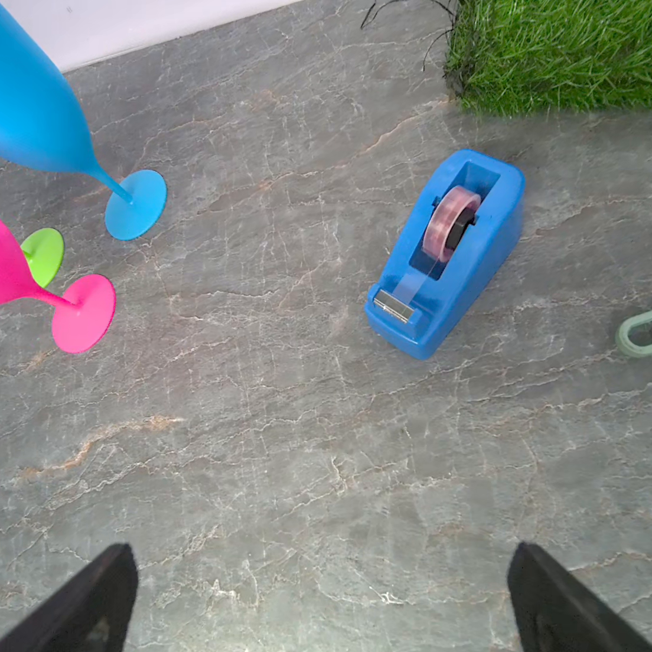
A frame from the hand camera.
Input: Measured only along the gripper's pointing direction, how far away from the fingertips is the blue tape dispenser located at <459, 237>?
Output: Around 175 mm
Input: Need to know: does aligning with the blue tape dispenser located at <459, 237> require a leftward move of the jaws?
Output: No
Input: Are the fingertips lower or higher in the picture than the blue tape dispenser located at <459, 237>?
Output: Lower
